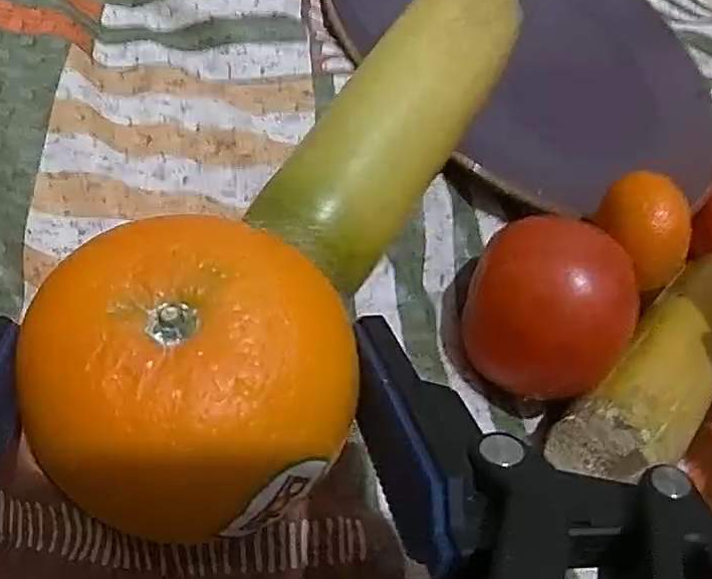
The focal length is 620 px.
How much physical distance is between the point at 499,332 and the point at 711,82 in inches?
11.38

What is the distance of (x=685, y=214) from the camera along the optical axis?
6.54 inches

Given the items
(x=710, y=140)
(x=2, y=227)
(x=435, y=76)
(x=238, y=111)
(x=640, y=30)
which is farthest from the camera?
(x=640, y=30)

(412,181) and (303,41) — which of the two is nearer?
(412,181)

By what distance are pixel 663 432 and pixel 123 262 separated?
13.5 centimetres

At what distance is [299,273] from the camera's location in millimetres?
108

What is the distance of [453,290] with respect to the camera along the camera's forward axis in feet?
0.585

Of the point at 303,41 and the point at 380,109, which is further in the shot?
the point at 303,41

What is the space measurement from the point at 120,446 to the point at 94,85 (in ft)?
0.407

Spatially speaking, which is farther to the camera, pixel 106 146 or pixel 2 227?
pixel 106 146

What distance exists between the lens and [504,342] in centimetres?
14.9

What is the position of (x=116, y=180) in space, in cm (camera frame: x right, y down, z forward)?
(-6.4, -2.9, 15.5)

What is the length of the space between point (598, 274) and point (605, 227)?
0.030 meters

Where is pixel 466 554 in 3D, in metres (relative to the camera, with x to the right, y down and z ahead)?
(0.016, 0.034, 0.074)

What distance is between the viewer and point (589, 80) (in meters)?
0.256

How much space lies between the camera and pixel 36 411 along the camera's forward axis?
0.090m

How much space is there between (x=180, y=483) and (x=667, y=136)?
0.806ft

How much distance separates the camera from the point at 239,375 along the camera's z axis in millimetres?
92

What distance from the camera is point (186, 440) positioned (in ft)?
0.289

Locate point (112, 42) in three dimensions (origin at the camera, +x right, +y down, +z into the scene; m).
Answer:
(-0.080, -0.082, 0.183)

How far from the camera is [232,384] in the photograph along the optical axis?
0.300 feet

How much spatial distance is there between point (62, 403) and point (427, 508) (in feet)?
0.186

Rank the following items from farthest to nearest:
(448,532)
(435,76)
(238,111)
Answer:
(238,111) > (435,76) > (448,532)
